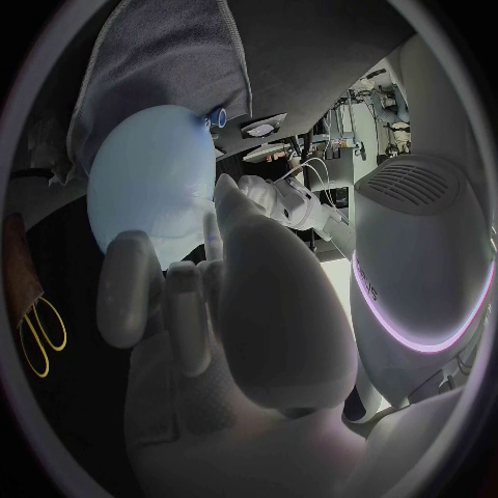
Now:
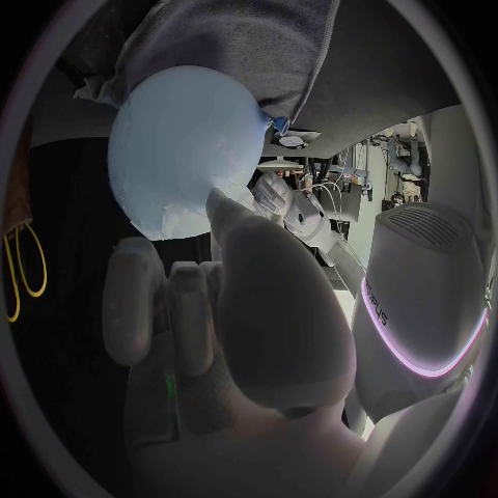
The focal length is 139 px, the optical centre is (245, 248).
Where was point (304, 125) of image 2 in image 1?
[266, 112]
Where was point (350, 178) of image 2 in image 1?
[338, 143]
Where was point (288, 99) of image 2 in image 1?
[236, 98]
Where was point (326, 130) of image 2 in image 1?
[290, 108]
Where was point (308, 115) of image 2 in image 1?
[265, 103]
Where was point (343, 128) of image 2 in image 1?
[307, 100]
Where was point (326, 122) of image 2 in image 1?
[286, 102]
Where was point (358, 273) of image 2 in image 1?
[355, 241]
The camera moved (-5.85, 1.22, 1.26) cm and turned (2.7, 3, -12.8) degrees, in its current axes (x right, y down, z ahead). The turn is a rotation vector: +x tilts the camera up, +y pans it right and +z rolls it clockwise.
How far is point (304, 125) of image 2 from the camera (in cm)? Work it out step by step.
Same point in image 1: (266, 112)
Lens distortion: too large to triangulate
Depth by eye ≈ 29.3 cm
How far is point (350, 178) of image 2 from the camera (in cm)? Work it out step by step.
Same point in image 1: (338, 143)
Lens distortion: too large to triangulate
Depth by eye ≈ 113.8 cm
